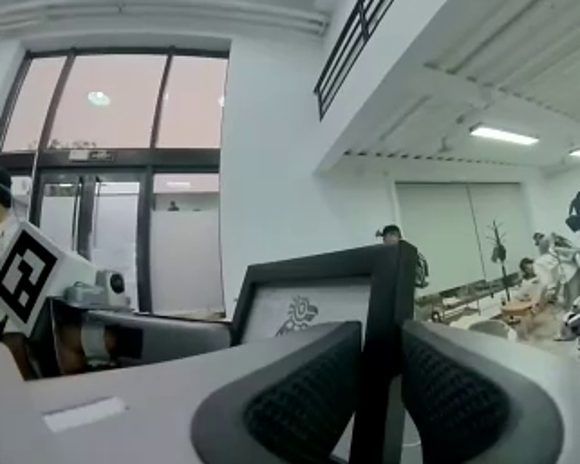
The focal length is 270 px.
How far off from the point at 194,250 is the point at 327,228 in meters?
1.700

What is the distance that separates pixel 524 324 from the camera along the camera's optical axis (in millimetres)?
2867

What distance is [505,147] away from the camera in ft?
10.811

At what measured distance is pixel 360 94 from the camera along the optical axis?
1.999 m

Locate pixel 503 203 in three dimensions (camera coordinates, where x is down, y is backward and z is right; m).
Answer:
(-0.455, -4.295, 4.176)

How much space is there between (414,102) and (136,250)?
364.6 cm

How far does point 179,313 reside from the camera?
3428mm

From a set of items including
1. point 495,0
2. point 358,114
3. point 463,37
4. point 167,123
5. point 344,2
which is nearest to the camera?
point 495,0

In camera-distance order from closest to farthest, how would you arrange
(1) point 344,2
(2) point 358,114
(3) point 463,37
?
1. (3) point 463,37
2. (2) point 358,114
3. (1) point 344,2

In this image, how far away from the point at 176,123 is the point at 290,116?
1.583 m

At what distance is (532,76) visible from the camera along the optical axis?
1601 millimetres

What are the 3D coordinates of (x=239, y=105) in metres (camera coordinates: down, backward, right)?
(-1.663, -3.540, -0.750)

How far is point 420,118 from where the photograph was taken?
2603 mm

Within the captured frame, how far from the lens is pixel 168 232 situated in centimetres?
352.2

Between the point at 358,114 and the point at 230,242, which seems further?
the point at 230,242

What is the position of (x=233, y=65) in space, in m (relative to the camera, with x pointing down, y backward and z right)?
(-2.299, -3.564, -0.918)

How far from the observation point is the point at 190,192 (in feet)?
11.844

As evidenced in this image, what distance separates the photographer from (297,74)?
3705 millimetres

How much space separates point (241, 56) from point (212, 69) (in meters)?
0.517

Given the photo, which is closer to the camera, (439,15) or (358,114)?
(439,15)

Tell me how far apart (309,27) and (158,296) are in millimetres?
4329

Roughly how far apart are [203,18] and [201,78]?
958 millimetres
